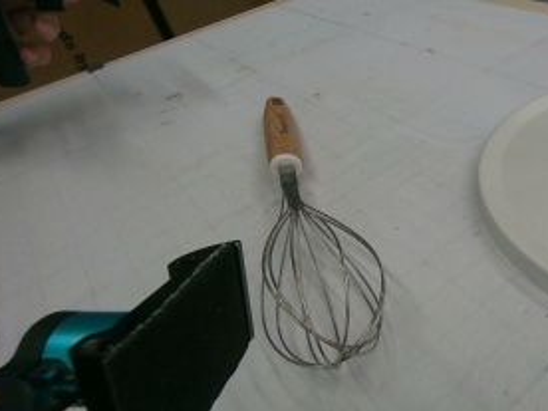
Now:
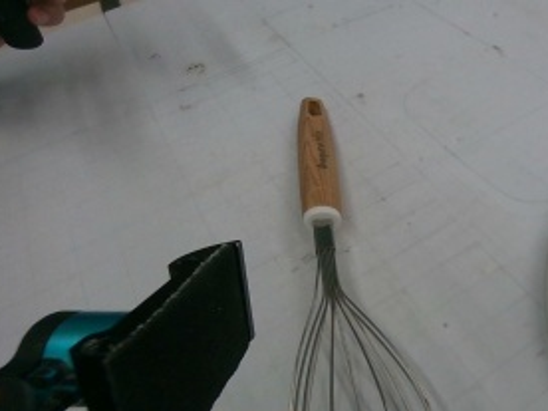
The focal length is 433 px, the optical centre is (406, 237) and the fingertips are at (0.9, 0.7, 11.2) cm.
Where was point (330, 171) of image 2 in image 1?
[291, 136]
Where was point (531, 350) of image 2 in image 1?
[468, 233]
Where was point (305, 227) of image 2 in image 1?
[272, 174]
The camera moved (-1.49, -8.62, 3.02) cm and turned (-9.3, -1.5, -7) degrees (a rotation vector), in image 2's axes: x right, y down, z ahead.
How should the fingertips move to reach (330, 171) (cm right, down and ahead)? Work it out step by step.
In image 1: (291, 136)
Lens distortion: small
Without the rotation = (291, 136) rotated by (9.3, 1.5, 7) degrees = (315, 46)
Disparity in y = 46 - 171 = -125 px
Pixels from centre = 46 - 237 = -191 px
Depth = (focal length * move down - pixels from centre * move ahead) / disparity = (433 * (-8.62) - (-191) * 3.02) / (-125) = (-3732.46 - (-576.82)) / (-125) = -3155.64 / (-125) = 25.2 cm
Right of the camera = (x - centre x) * depth / focal length = (330 - 406) * 25.2 / 433 = -4.4 cm
Down from the camera = (y - centre y) * depth / focal length = (171 - 237) * 25.2 / 433 = -3.8 cm
From the fingertips = (right, down, depth) - fingertips = (-4.4, -3.8, 25.2) - (0.9, 0.7, 11.2) = (-5.3, -4.5, 14.0) cm
Between the fingers? no
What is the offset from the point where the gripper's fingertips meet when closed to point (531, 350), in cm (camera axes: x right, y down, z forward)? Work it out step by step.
In image 1: (468, 233)
Lens distortion: small
Without the rotation = (468, 233) rotated by (9.3, 1.5, 7) degrees = (485, 170)
Disparity in y = 170 - 350 = -180 px
Pixels from centre = 170 - 237 = -67 px
Depth = (focal length * move down - pixels from centre * move ahead) / disparity = (433 * (-8.62) - (-67) * 3.02) / (-180) = (-3732.46 - (-202.34)) / (-180) = -3530.12 / (-180) = 19.6 cm
Right of the camera = (x - centre x) * depth / focal length = (531 - 406) * 19.6 / 433 = 5.7 cm
Down from the camera = (y - centre y) * depth / focal length = (350 - 237) * 19.6 / 433 = 5.1 cm
From the fingertips = (right, down, depth) - fingertips = (5.7, 5.1, 19.6) - (0.9, 0.7, 11.2) = (4.8, 4.4, 8.4) cm
Between the fingers? no
